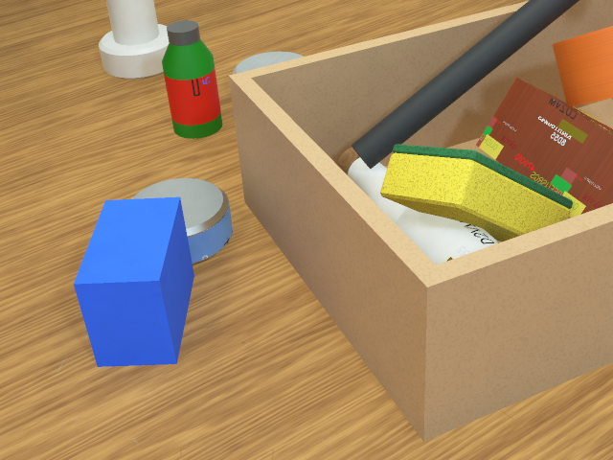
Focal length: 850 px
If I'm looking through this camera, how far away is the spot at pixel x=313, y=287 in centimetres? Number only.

62.3

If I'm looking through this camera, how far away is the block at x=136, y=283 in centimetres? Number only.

53.6

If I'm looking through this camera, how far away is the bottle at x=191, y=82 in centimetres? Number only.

80.1

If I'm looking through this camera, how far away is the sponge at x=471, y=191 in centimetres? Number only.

52.4

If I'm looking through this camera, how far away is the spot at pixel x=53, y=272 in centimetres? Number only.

67.1

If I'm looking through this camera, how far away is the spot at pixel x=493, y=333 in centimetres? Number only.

48.3

